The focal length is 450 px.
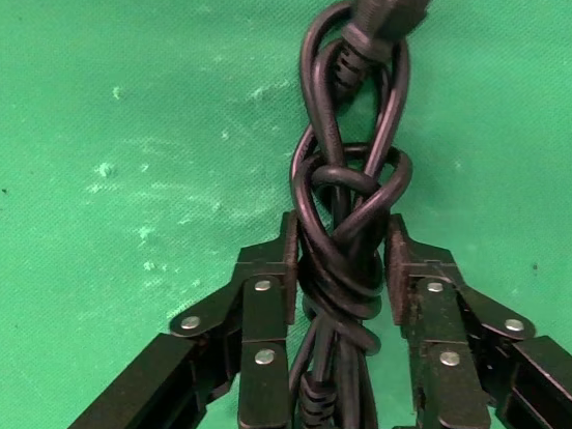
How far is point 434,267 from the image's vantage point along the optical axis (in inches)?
5.08

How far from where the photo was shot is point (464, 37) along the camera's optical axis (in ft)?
0.554

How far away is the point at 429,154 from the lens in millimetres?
179

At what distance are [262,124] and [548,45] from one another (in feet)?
0.378

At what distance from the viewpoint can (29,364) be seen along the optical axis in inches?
8.16

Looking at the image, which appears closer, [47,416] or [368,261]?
[368,261]

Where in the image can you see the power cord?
[345, 184]

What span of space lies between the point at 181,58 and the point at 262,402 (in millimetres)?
137

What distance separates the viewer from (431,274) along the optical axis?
0.126 metres

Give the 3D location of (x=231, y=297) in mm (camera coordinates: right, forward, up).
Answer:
(-14, 120, -22)

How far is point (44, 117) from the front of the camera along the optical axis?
0.184 metres

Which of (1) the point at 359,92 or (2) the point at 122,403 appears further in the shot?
(1) the point at 359,92

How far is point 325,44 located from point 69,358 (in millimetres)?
173

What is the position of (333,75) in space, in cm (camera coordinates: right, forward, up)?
(1.7, 15.7, 4.8)

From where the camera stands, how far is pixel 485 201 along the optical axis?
182 mm

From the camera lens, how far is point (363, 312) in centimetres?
15.4

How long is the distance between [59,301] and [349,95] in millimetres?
150

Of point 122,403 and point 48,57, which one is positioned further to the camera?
point 48,57
